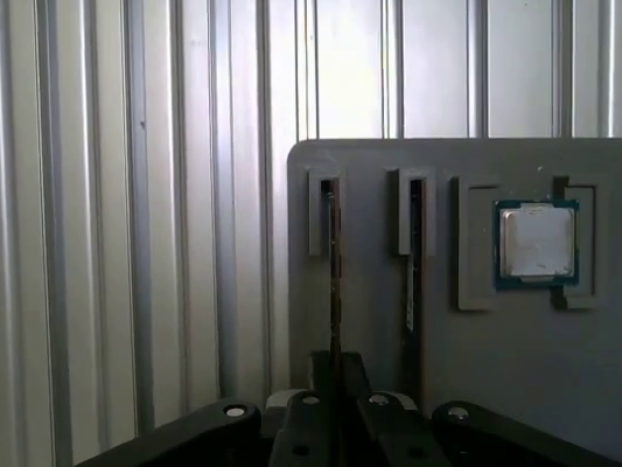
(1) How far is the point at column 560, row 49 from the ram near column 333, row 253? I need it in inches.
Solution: Around 5.6 in, point to point.
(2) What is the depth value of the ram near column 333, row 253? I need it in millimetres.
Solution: Maybe 196 mm.
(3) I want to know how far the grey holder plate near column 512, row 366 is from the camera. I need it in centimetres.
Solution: Somewhere near 21.1 cm.
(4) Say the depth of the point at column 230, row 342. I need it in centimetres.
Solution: The depth is 21.6 cm.
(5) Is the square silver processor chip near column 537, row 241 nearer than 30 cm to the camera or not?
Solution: Yes
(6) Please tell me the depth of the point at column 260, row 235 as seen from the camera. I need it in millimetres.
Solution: Looks like 213 mm.
